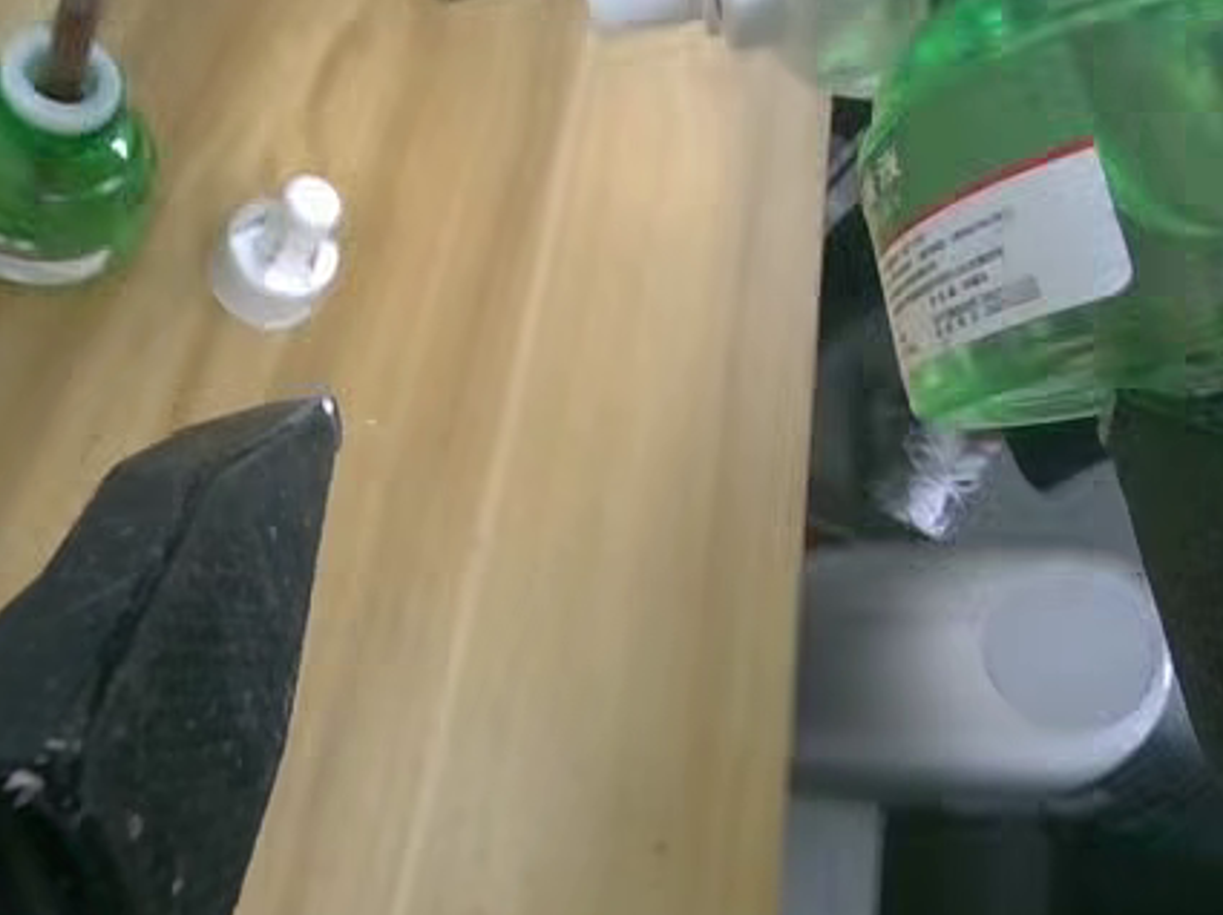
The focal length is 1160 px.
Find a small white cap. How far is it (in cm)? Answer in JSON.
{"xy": [280, 251], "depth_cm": 26.5}
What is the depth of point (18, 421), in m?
0.243
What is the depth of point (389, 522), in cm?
27.3
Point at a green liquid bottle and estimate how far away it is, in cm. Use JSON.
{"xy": [1152, 168], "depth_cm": 8.9}
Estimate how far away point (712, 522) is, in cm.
31.8
